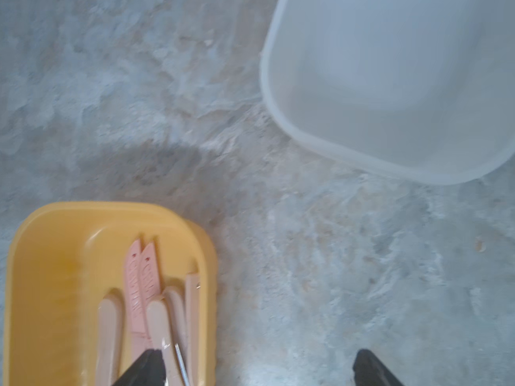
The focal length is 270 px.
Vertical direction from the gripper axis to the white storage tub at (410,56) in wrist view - Up
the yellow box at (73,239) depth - 0.261 meters
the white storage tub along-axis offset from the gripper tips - 0.197 meters
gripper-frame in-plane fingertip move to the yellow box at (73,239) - Left: 0.181 meters; down: 0.054 meters
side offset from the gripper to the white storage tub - Right: 0.130 meters
